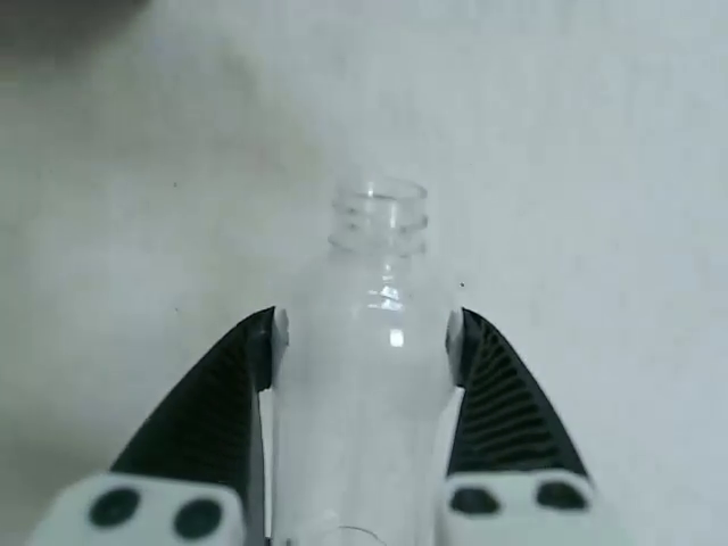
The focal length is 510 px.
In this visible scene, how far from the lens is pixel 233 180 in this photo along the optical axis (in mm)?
174

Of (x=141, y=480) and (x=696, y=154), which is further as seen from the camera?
(x=696, y=154)

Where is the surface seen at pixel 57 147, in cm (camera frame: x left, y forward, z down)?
(10.3, 16.9, -4.2)

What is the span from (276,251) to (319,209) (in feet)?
0.070

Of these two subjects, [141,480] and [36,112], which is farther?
[36,112]

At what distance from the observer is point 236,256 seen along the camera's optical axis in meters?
0.181

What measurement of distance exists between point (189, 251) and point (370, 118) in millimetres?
78

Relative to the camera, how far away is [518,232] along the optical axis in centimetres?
18.4

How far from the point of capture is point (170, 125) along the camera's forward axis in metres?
0.169

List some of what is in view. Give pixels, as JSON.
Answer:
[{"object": "clear bottle", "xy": [378, 274]}]

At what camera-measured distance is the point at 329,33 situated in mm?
165

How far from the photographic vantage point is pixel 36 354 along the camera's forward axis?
0.616ft

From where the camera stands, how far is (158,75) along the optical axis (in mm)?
166

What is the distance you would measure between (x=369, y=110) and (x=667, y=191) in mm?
109

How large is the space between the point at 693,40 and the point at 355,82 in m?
0.114

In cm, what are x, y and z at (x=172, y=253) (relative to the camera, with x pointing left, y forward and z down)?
(7.0, 18.0, -0.7)

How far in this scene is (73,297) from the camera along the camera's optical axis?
0.183m
